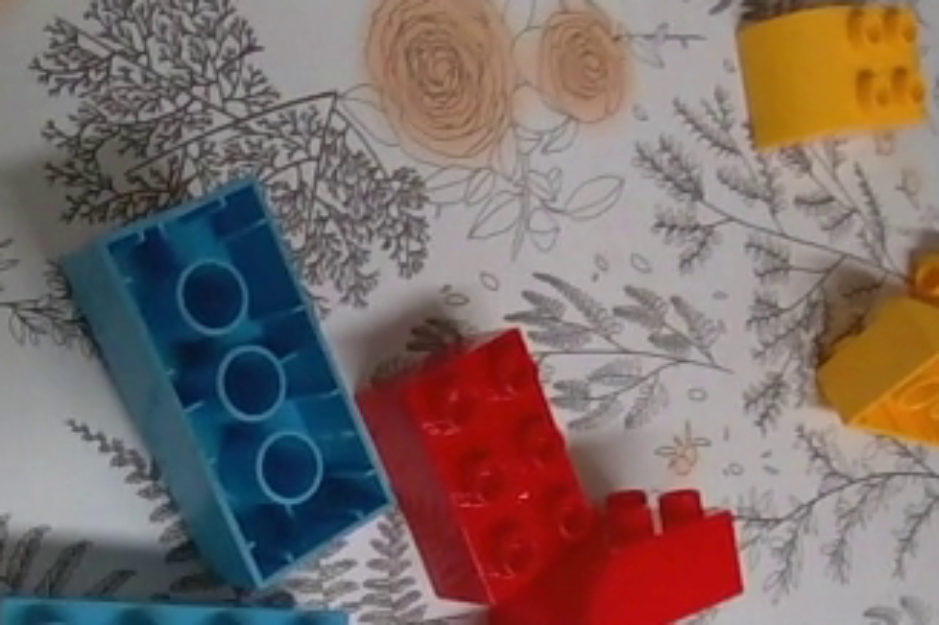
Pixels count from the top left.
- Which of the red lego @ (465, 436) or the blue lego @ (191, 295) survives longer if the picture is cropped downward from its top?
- the red lego
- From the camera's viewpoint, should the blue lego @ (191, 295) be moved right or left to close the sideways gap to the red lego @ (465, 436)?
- right
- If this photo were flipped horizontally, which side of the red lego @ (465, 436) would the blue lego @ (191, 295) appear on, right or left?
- right
